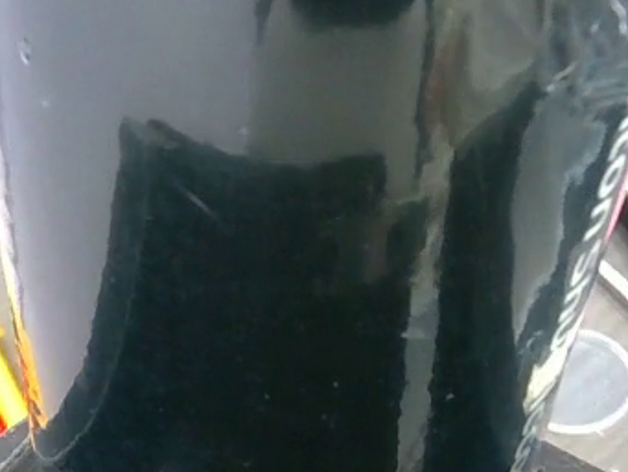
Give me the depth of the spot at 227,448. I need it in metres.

0.066 metres

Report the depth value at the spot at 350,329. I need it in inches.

2.4 inches

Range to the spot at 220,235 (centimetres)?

5.8 centimetres

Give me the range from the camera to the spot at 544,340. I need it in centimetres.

7.1 centimetres

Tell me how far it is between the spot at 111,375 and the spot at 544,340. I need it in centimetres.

4.2 centimetres

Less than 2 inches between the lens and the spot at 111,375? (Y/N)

N

